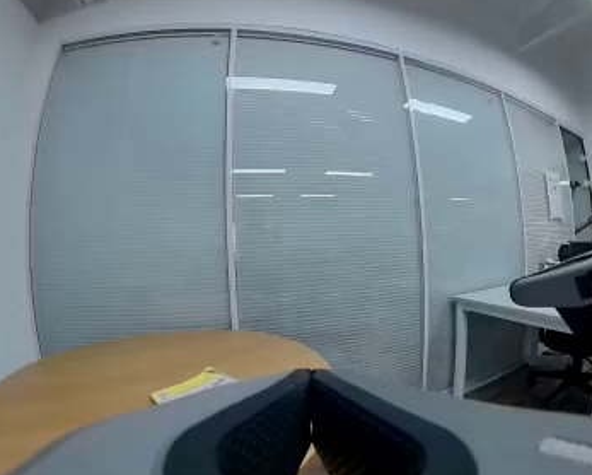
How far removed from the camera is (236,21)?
133.1 cm

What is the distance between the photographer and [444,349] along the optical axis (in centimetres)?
146.6

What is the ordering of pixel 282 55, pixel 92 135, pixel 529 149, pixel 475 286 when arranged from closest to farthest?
pixel 92 135, pixel 282 55, pixel 475 286, pixel 529 149

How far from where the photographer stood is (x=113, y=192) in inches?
45.14

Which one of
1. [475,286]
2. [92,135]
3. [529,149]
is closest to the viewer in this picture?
[92,135]

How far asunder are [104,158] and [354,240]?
1394mm

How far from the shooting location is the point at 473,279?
155.0 centimetres

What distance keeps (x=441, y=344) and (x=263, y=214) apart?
1388 millimetres

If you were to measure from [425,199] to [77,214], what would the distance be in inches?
77.55

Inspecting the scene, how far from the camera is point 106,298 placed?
110.6 cm

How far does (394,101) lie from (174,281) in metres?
1.69

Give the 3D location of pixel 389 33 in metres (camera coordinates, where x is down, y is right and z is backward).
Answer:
(-1.532, 0.679, -1.568)

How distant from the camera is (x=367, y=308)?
53.99 inches

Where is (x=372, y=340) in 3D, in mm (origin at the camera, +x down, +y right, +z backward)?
(590, 435, -1365)

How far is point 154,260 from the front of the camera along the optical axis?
1.17m

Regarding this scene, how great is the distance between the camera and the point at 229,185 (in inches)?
49.63

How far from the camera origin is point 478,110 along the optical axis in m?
1.69

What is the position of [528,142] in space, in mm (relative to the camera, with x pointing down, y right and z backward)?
(-913, 2154, -1821)

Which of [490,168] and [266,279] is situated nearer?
[266,279]

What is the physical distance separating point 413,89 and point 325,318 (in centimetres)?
162.7

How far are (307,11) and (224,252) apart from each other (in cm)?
168.5

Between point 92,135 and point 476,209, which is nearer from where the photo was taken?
point 92,135

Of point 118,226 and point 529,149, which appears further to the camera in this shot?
point 529,149
